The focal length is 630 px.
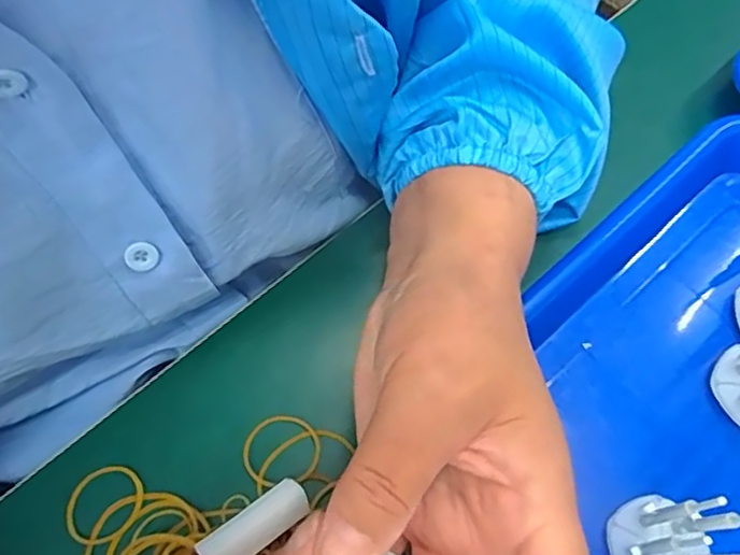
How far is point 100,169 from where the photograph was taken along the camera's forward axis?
0.220 metres

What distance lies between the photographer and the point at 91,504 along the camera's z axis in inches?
10.75

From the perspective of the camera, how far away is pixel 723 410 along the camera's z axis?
28.4cm

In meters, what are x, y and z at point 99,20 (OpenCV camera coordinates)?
(-0.080, -0.076, 0.186)

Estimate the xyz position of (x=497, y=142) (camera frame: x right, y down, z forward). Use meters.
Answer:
(0.051, -0.054, 0.254)

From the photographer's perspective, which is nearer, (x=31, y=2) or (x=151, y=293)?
(x=31, y=2)

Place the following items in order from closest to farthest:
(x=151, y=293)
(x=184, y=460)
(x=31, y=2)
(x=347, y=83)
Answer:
1. (x=31, y=2)
2. (x=347, y=83)
3. (x=151, y=293)
4. (x=184, y=460)

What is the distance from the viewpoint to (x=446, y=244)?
0.723 ft

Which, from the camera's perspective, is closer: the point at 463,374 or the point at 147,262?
the point at 463,374

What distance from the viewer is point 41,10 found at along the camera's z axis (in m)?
0.179

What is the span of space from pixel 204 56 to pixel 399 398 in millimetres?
124

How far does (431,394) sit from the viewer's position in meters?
0.172

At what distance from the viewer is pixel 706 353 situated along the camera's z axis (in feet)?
0.978

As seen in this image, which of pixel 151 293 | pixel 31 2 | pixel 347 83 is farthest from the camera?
pixel 151 293

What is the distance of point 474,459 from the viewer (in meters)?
0.184

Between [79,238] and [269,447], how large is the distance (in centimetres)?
12.2

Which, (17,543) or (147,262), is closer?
(147,262)

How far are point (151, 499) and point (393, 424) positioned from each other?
0.502 ft

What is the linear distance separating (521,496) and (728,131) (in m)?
0.243

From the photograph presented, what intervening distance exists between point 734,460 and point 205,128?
0.261 m

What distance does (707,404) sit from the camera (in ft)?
0.943

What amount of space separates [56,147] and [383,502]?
0.155m

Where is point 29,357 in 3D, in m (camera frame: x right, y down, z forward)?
(-0.130, 0.030, 0.239)
